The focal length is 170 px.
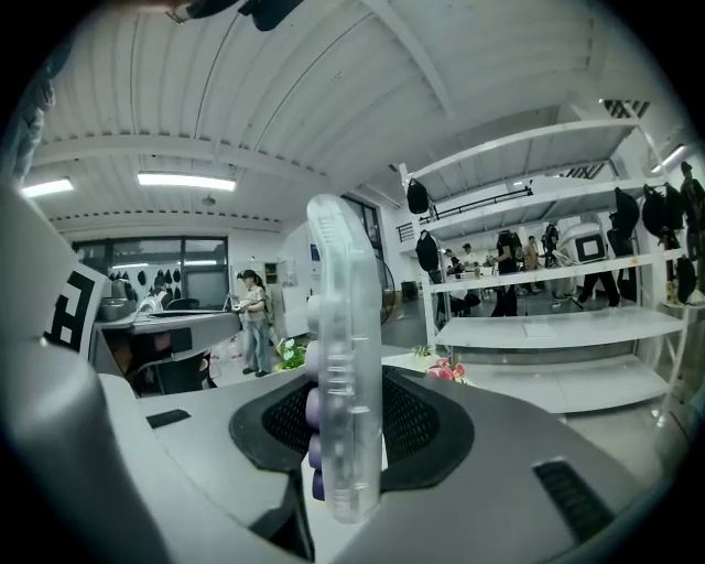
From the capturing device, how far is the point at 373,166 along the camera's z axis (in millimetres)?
1910

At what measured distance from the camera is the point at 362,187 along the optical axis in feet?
19.737

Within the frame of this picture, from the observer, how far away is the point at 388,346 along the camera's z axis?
2.099 m

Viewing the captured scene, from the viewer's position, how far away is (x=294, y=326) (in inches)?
127.91

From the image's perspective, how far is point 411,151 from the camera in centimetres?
158.1

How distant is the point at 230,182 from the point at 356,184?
5.577ft

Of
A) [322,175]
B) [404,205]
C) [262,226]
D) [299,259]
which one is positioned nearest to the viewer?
[322,175]

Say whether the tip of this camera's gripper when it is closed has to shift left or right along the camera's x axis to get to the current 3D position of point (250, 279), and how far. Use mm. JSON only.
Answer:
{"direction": "left", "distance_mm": 1447}

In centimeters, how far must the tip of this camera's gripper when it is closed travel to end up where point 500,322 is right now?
151.0

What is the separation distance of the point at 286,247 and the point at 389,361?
3832 mm

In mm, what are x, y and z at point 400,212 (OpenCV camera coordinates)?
(2173, -3371, 7201)

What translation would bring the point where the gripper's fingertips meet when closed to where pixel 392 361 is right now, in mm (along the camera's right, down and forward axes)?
(170, 270, 541)

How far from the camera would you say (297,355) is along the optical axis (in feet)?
1.745

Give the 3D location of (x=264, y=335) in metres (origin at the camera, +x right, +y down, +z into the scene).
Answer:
(-1.272, 0.731, 2.167)

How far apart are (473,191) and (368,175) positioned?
4.598ft

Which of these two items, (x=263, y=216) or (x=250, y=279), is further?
(x=263, y=216)

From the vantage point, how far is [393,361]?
64.7cm

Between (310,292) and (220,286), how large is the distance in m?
2.040

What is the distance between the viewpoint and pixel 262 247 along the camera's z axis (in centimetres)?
339.9

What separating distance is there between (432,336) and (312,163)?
251.0 cm

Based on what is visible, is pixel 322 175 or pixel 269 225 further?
pixel 269 225

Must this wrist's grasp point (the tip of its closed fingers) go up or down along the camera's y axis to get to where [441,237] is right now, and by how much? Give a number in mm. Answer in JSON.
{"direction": "up", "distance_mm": 457}

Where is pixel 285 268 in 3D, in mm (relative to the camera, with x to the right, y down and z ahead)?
(-1343, -324, 3148)

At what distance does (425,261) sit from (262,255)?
11.352 ft

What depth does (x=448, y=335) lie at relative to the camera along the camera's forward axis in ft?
3.479

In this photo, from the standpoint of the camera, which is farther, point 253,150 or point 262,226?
point 262,226

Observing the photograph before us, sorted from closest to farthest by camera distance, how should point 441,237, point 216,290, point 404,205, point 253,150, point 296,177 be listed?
1. point 441,237
2. point 253,150
3. point 296,177
4. point 216,290
5. point 404,205
